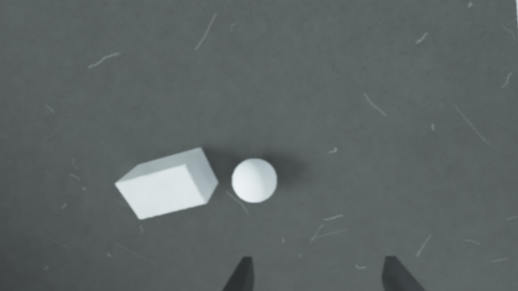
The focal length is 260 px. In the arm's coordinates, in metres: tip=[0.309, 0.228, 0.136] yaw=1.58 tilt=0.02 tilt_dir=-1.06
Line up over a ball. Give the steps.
Ball: pixel (254, 180)
Where the gripper would land: (310, 161)
Gap right in the image ≈ -0.043 m
Gap up in the image ≈ 0.000 m
Image right, in the arm's axes = (cos(yaw), sin(yaw)) = (cos(1.58), sin(1.58)) = (-0.009, 1.000)
Image up, in the arm's axes = (-sin(yaw), cos(yaw)) = (-1.000, -0.009)
Move = gap right × image right + gap up × image up = -0.043 × (-0.009, 1.000) + 0.000 × (-1.000, -0.009) = (0.000, -0.043) m
New position = tip + move = (0.309, 0.228) + (0.000, -0.043) = (0.309, 0.185) m
Length of the move = √(0.000² + (-0.043)²) = 0.043 m
Lined up already (within 0.02 m)? 0.043 ≥ 0.02, so no
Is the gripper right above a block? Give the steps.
Block: pixel (168, 184)
Where the gripper would land: (310, 161)
Gap right in the image ≈ -0.110 m
Gap up in the image ≈ -0.003 m
Image right, in the arm's axes = (cos(yaw), sin(yaw)) = (cos(1.58), sin(1.58)) = (-0.009, 1.000)
Image up, in the arm's axes = (-sin(yaw), cos(yaw)) = (-1.000, -0.009)
Move = gap right × image right + gap up × image up = -0.110 × (-0.009, 1.000) + (-0.003) × (-1.000, -0.009) = (0.004, -0.110) m
New position = tip + move = (0.309, 0.228) + (0.004, -0.110) = (0.313, 0.118) m
Length of the move = √(0.004² + (-0.110)²) = 0.110 m
Lined up (within 0.02 m)? 0.110 ≥ 0.02, so no
